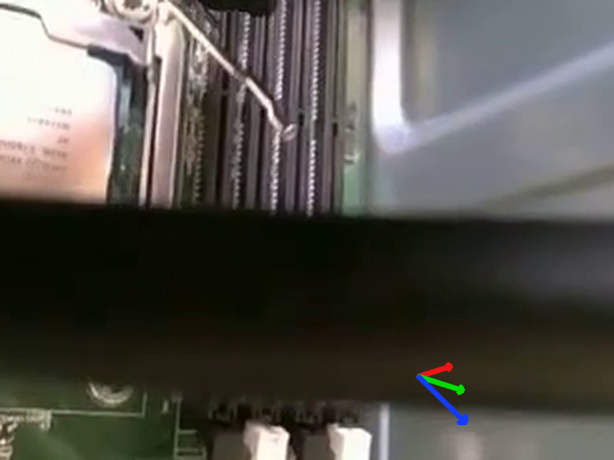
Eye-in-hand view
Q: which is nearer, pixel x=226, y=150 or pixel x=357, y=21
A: pixel x=226, y=150
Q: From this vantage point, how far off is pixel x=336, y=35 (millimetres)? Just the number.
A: 207
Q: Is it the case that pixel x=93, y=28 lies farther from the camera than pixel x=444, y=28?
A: nope
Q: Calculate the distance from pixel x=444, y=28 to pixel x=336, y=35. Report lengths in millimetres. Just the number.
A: 28
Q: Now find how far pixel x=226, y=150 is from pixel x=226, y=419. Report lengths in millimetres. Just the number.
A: 61
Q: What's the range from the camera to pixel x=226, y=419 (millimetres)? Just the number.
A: 164
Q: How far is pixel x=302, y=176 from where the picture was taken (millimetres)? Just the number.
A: 194
